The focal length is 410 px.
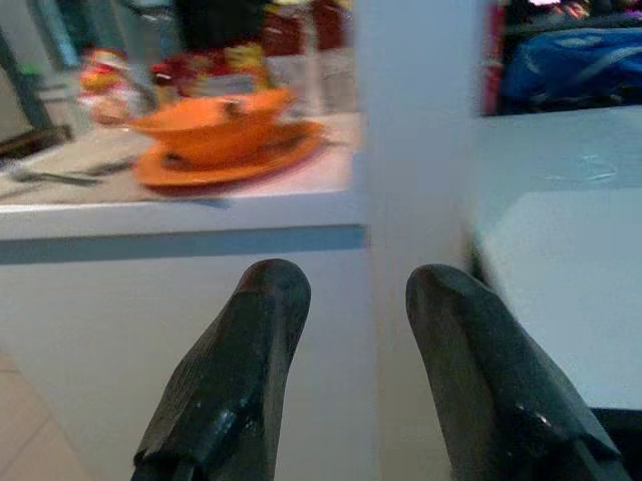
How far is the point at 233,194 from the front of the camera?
0.389 metres

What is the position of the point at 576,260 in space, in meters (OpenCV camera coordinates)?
(0.217, 0.018, 0.349)

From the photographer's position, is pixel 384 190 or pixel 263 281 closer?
pixel 263 281

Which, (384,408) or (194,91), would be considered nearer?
(384,408)

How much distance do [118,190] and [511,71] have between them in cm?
87.0

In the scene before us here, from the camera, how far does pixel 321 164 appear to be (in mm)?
436

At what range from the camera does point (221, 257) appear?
432 mm

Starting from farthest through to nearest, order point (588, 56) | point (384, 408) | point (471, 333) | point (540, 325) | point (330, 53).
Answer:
point (588, 56), point (330, 53), point (384, 408), point (540, 325), point (471, 333)

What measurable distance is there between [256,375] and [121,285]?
47.3 centimetres

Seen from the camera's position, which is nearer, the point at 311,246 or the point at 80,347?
the point at 311,246

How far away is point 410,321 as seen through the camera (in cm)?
10.9

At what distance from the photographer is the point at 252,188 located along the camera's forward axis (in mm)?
395

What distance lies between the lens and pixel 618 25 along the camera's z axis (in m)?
0.884

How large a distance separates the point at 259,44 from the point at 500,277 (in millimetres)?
566

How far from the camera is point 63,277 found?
18.95 inches

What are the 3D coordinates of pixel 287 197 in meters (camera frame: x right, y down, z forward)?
(-0.034, -0.038, 0.376)

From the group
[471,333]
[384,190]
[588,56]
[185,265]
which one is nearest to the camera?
[471,333]

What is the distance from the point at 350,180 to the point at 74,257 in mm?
329

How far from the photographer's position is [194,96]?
0.740 m

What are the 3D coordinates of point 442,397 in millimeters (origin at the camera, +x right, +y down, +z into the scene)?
(24, 32, 83)

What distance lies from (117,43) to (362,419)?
0.849 meters

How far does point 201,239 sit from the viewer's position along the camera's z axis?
1.380 feet

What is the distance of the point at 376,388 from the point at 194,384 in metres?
0.473
